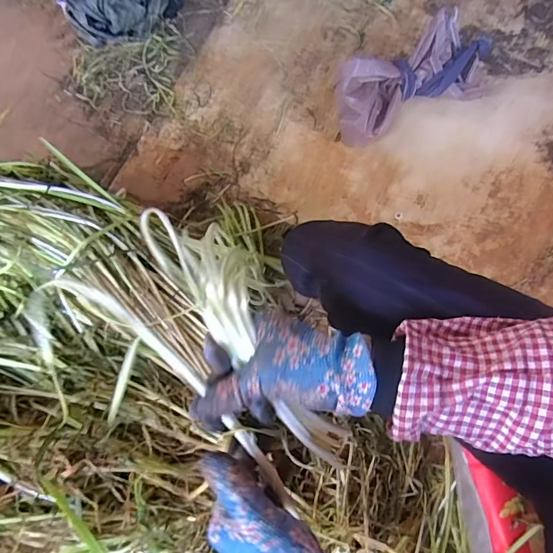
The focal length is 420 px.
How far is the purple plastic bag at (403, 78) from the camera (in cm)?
82.1
